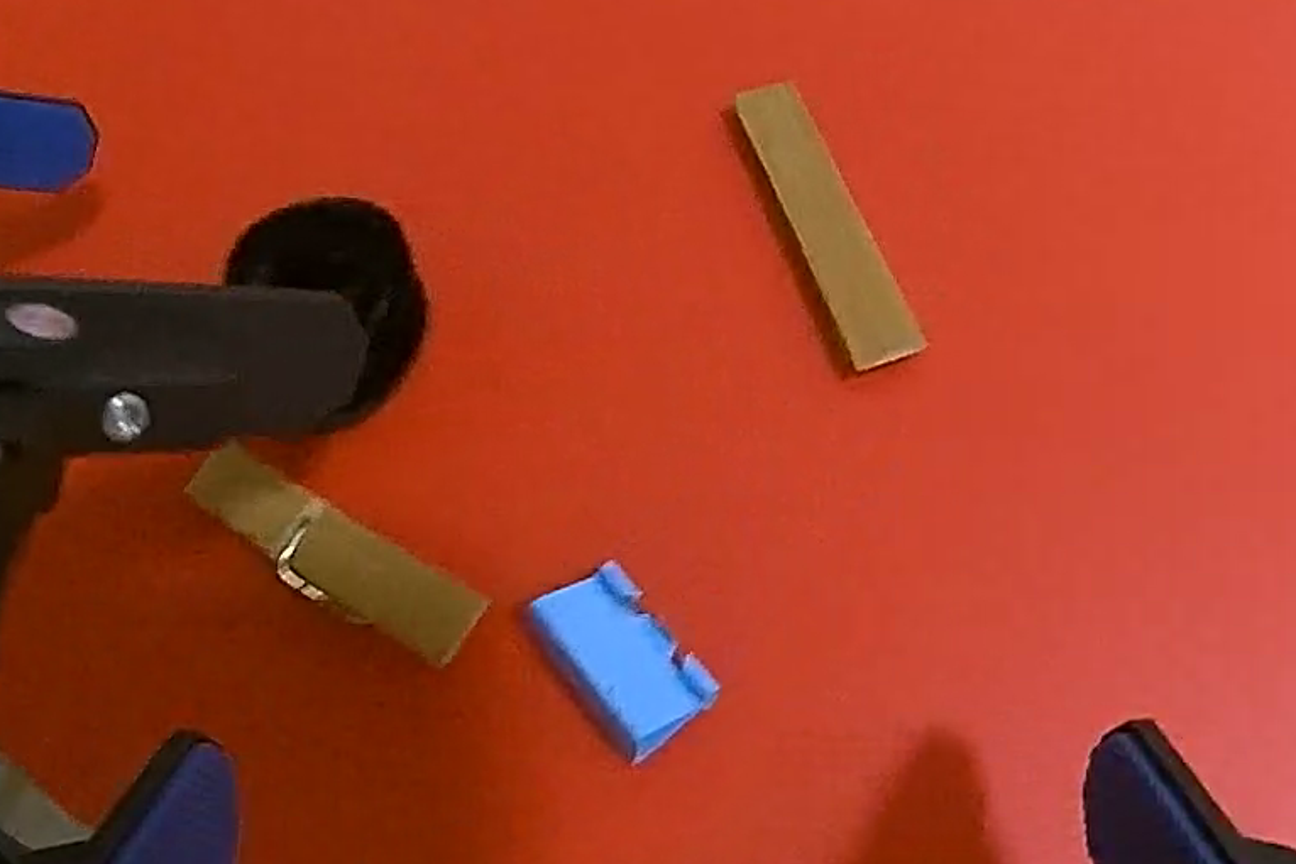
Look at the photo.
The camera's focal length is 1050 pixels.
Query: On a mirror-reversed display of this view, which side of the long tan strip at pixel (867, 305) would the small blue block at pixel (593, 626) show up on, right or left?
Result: Right.
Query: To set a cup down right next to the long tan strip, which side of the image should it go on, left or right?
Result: Right.
